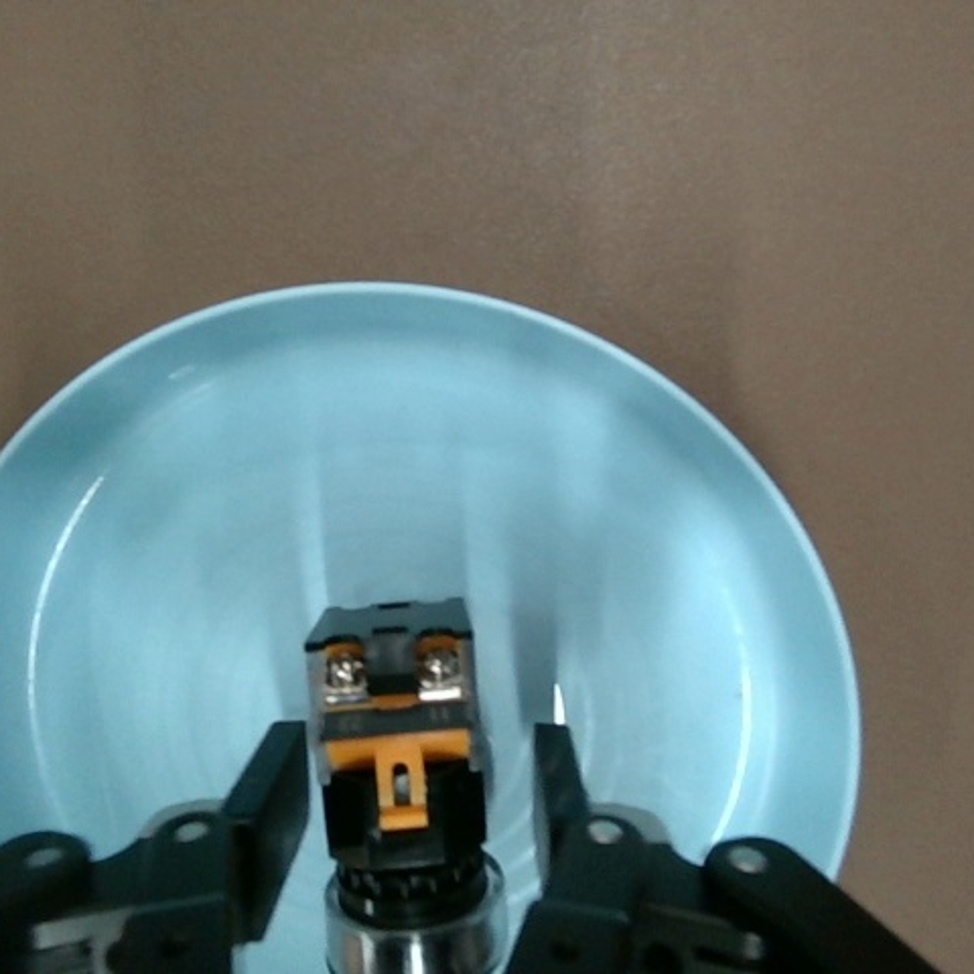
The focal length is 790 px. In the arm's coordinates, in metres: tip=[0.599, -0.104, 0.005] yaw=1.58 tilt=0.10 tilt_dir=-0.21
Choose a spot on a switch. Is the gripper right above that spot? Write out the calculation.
Switch: at (396, 733)
Going straight down, the gripper lands at: (417, 793)
Error right in the image ≈ -0.001 m
Error up in the image ≈ 0.027 m
Image right, in the arm's axes = (cos(yaw), sin(yaw)) = (cos(1.58), sin(1.58)) = (-0.009, 1.000)
Image up, in the arm's axes = (-sin(yaw), cos(yaw)) = (-1.000, -0.009)
Move = error right * image right + error up * image up = -0.001 * (-0.009, 1.000) + 0.027 * (-1.000, -0.009) = (-0.027, -0.001) m
Goal = tip + move = (0.599, -0.104) + (-0.027, -0.001) = (0.572, -0.105) m
Length of the move = sqrt((-0.027)^2 + (-0.001)^2) = 0.027 m
Lined up (within 0.02 m)? 0.027 >= 0.02, so no
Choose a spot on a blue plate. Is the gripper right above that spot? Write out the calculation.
Blue plate: at (220, 510)
Going straight down, the gripper lands at: (417, 793)
Error right in the image ≈ -0.040 m
Error up in the image ≈ 0.059 m
Image right, in the arm's axes = (cos(yaw), sin(yaw)) = (cos(1.58), sin(1.58)) = (-0.009, 1.000)
Image up, in the arm's axes = (-sin(yaw), cos(yaw)) = (-1.000, -0.009)
Move = error right * image right + error up * image up = -0.040 * (-0.009, 1.000) + 0.059 * (-1.000, -0.009) = (-0.059, -0.041) m
Goal = tip + move = (0.599, -0.104) + (-0.059, -0.041) = (0.540, -0.145) m
Length of the move = sqrt((-0.059)^2 + (-0.041)^2) = 0.072 m
Lined up (within 0.02 m)? 0.072 >= 0.02, so no
